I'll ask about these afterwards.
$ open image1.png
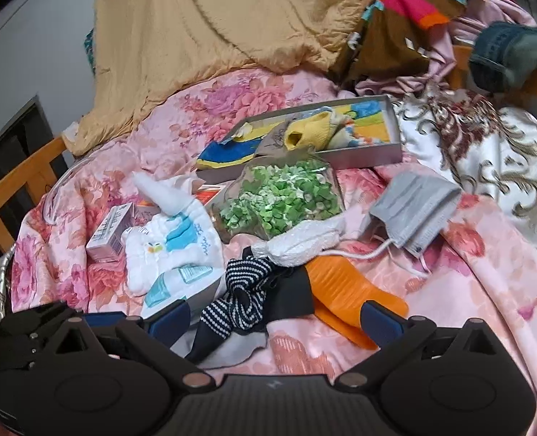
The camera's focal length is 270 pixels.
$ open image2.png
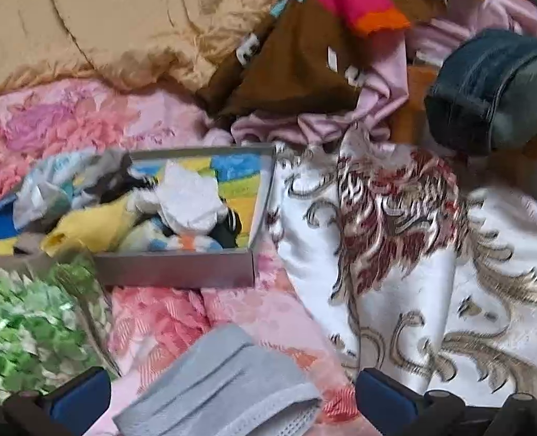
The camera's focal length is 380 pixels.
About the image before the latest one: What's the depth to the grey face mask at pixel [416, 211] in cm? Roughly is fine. approximately 22cm
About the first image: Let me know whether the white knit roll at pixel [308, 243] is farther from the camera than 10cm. yes
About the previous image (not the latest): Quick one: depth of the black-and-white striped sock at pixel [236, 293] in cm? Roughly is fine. approximately 21cm
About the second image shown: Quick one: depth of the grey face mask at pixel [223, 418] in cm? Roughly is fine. approximately 15cm
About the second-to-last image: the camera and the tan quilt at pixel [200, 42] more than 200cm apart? no
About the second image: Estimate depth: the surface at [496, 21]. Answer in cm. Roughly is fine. approximately 45cm
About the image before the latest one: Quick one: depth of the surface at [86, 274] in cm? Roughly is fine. approximately 29cm
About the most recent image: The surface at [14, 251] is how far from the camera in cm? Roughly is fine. approximately 30cm
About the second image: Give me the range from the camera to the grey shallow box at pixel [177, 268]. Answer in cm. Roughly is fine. approximately 27cm
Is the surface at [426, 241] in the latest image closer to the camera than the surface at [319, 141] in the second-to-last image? yes
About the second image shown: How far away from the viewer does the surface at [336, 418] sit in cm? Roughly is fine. approximately 16cm
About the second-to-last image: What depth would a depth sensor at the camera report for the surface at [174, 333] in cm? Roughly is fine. approximately 11cm
